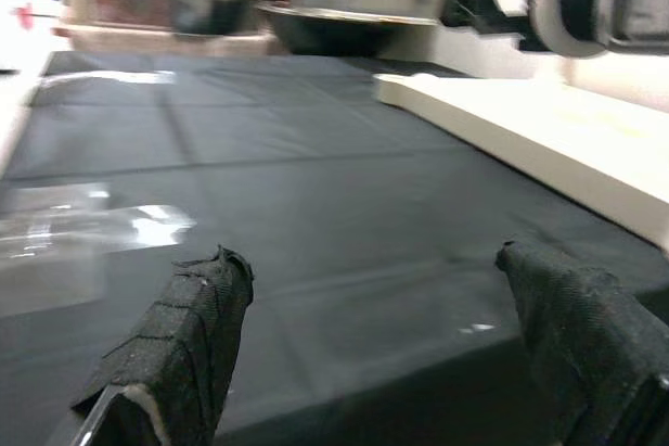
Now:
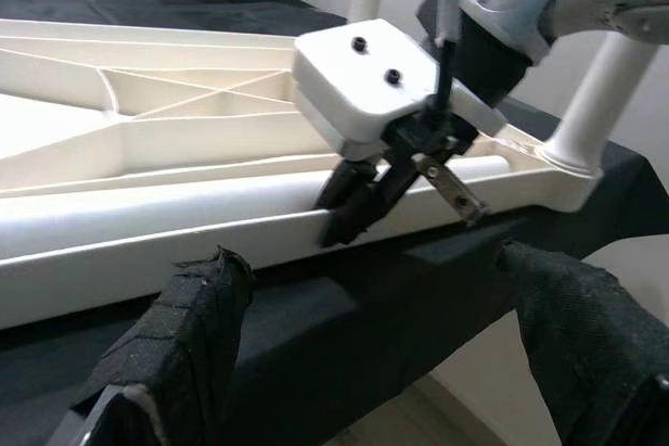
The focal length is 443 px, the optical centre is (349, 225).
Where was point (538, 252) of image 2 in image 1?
on the gripper
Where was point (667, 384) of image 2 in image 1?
on the gripper
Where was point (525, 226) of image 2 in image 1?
out of view
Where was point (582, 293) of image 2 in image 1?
on the gripper
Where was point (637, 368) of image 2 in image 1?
on the gripper
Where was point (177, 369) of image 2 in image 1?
on the gripper
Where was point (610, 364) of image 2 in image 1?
on the gripper
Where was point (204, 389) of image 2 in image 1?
on the gripper
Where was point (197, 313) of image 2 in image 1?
on the gripper
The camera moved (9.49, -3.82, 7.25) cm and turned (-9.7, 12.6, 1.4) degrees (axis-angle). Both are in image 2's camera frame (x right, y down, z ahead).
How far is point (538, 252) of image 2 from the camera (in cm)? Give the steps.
Same point in image 1: it moves with the camera, so can't triangulate
Depth ~ 9.6 cm
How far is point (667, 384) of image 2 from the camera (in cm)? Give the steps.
Same point in image 1: it moves with the camera, so can't triangulate
Depth ~ 5.8 cm
